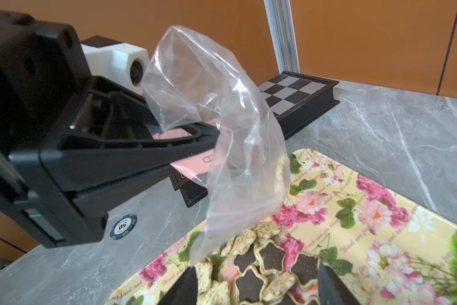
Operator: Tell me whether the jaws would still fall short of the floral tray at (383, 219) once pushed 13 centimetres along their axis. (Y/N)
Robot: N
Operator: How big is the sideways gap from the hand to the floral tray at (383, 219), and which way?
Robot: Right by 12.2 centimetres
